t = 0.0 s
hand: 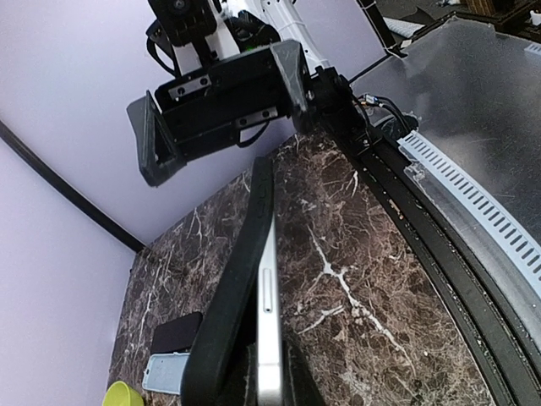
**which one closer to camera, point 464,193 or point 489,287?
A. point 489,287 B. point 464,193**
A

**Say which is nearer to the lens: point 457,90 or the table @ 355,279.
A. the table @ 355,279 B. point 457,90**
A

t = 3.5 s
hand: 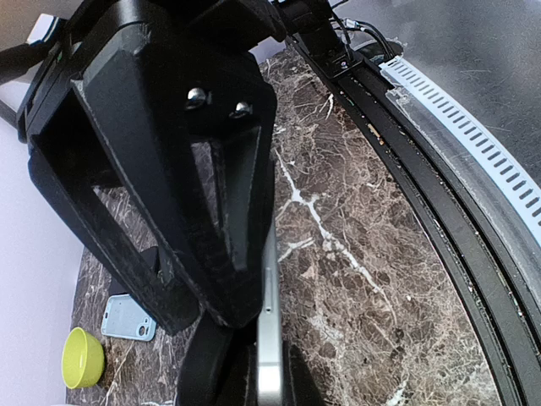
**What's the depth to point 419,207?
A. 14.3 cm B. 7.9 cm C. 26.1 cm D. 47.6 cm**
C

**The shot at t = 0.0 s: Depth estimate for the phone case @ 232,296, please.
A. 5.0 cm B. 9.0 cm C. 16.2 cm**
B

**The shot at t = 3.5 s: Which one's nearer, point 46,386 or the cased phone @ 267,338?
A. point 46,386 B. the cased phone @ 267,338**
B

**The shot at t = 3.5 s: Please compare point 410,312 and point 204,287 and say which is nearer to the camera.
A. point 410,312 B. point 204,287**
B

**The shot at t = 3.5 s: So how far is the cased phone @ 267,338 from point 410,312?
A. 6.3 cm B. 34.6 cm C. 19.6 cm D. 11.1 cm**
C

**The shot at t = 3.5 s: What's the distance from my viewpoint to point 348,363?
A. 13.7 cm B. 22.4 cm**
B

